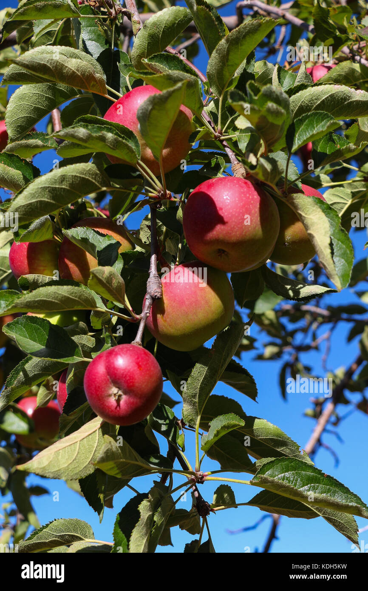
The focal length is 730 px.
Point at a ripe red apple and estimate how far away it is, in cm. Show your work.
Pixel: (231, 224)
Edges: (189, 195), (271, 251)
Size in pixels = √((271 - 189)² + (251 - 195)²) = 99 px
Actual size ≈ 7.0 cm
Depth = focal length · actual size / size in pixels = 730 · 7.0 / 99 = 51.6 cm
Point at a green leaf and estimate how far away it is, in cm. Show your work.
Pixel: (252, 431)
Edges: (206, 404), (310, 461)
Size in pixels = √((310 - 206)² + (461 - 404)²) = 119 px
Actual size ≈ 9.6 cm
Depth = focal length · actual size / size in pixels = 730 · 9.6 / 119 = 58.9 cm
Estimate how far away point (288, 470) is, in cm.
53.0
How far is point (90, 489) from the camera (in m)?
0.55
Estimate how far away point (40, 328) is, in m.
0.54
